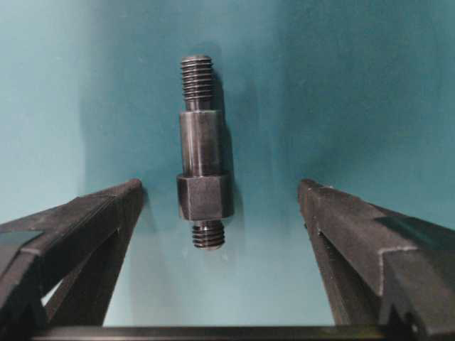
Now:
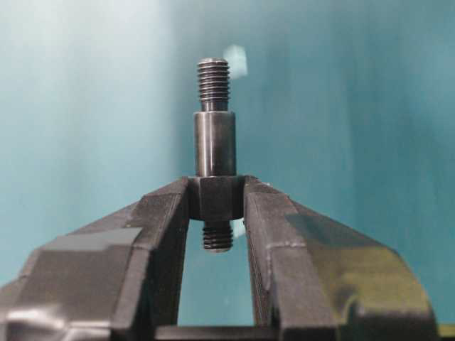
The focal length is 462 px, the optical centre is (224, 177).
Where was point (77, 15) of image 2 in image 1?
out of view
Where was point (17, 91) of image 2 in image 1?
out of view
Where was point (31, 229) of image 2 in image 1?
out of view
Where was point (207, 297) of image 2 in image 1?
[165, 253]
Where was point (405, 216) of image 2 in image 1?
[435, 142]
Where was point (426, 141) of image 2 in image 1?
out of view
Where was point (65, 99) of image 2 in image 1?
out of view
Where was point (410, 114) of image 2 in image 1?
out of view
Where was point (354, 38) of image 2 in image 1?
out of view
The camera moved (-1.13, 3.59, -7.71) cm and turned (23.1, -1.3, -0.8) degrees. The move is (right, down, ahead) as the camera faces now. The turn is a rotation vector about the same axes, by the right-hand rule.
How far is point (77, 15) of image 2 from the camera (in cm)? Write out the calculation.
Match in image 1: out of view, so can't triangulate
Depth ≈ 25.5 cm
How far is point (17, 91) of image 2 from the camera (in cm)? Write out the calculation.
Match in image 1: out of view, so can't triangulate
Depth ≈ 24.8 cm
